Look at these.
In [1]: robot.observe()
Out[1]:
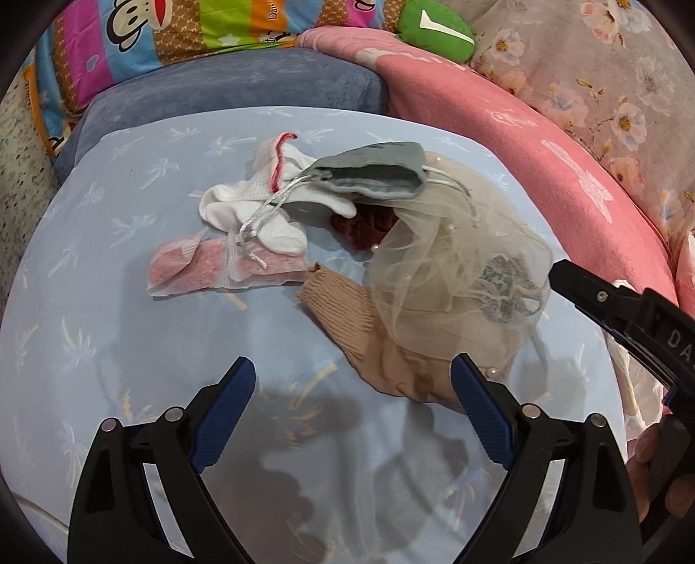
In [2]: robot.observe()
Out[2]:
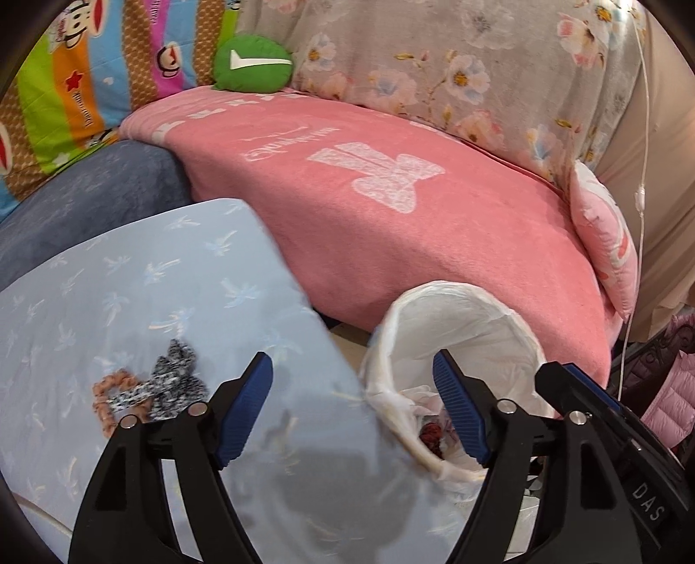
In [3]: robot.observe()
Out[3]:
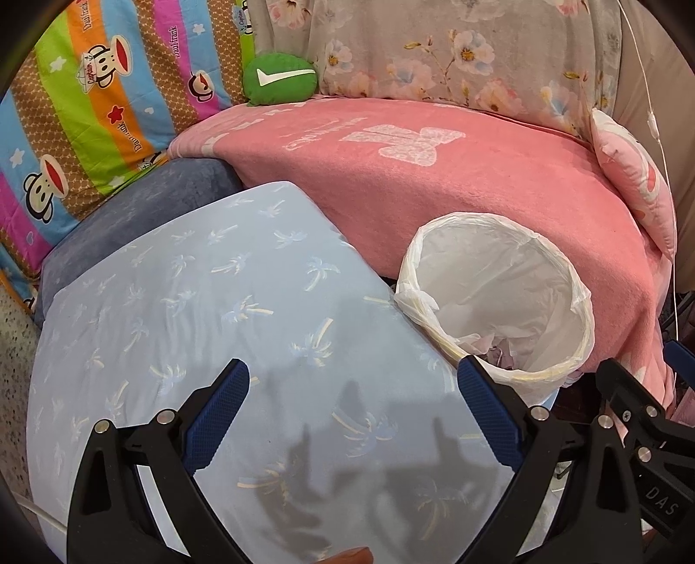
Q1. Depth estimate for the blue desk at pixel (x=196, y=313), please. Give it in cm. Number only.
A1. 27.2

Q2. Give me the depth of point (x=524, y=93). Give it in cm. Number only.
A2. 58.5

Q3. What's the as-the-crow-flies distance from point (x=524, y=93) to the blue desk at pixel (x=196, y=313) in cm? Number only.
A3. 106.8

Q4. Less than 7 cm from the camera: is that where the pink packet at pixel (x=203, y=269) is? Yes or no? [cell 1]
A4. no

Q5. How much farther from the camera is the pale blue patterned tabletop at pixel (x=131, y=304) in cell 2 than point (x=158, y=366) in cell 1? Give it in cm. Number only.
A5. 11.3

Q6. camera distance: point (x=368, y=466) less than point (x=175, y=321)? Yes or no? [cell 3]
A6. yes

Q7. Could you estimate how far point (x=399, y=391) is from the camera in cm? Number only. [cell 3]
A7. 20.5

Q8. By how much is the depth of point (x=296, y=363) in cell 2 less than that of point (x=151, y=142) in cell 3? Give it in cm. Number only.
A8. 45.5

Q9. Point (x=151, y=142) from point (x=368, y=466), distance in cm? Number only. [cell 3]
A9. 117.0

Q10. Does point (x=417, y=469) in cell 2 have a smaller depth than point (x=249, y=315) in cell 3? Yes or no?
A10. yes

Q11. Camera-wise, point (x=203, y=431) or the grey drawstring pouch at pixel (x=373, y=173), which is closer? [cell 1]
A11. point (x=203, y=431)

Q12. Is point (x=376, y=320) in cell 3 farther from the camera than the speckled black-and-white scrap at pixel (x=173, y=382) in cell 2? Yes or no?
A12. yes

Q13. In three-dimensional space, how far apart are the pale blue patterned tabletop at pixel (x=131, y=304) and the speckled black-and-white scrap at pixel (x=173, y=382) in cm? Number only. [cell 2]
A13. 13.3

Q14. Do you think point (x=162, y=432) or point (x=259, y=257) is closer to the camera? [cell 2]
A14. point (x=162, y=432)

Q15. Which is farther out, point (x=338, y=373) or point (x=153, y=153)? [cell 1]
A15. point (x=153, y=153)

